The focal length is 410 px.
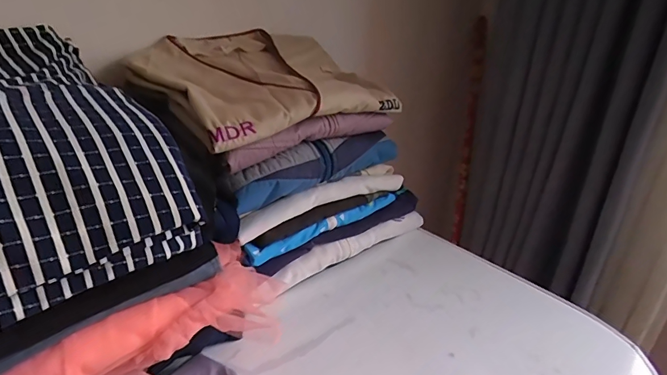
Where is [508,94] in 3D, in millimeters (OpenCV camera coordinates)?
(379, -202, 884)

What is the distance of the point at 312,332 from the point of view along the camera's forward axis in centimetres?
46.1

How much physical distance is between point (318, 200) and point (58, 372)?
31.2 cm

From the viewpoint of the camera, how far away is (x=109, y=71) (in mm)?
503

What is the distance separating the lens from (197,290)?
1.220 ft

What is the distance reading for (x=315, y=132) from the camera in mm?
484

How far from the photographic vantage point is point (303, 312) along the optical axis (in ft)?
1.61

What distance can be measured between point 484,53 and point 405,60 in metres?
0.20

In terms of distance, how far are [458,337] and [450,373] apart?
52 millimetres

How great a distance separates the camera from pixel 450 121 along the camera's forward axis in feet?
3.52

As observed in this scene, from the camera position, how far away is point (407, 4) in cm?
103.9

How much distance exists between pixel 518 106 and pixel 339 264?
1.837ft

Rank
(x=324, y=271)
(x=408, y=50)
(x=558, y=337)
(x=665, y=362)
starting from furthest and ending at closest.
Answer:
(x=665, y=362), (x=408, y=50), (x=324, y=271), (x=558, y=337)

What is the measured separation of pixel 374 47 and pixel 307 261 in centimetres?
83.3

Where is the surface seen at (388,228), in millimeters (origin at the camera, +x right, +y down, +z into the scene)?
(85, 64, 631)

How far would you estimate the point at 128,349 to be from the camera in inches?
12.80

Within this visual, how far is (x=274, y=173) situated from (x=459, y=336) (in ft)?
0.91

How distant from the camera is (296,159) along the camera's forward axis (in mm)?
477

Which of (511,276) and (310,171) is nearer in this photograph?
(310,171)

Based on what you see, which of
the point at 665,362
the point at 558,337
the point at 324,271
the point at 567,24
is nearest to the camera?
the point at 558,337

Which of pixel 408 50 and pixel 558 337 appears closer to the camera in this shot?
pixel 558 337

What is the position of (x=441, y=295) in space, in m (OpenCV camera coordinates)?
(0.138, 0.139, 0.525)

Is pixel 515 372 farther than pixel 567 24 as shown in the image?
No
